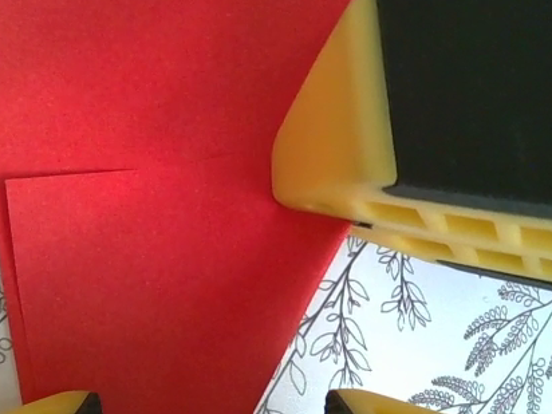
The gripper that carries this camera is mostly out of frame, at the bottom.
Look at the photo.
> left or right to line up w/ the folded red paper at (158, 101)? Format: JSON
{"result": "left"}
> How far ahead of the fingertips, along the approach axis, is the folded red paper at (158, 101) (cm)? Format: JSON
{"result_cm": 4.4}
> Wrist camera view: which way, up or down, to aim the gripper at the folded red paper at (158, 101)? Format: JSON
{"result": "up"}
